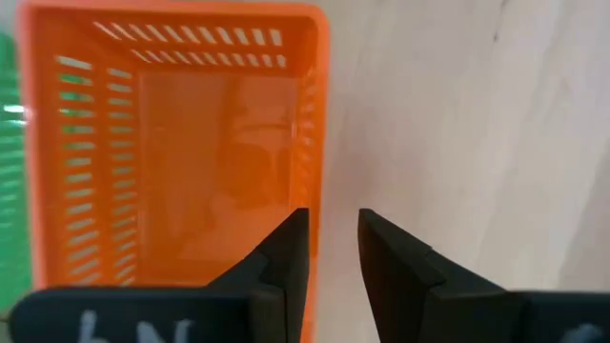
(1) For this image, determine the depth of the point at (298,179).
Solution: 0.155 metres
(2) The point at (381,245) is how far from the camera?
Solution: 0.080 metres
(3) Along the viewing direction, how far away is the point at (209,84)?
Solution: 0.160 metres
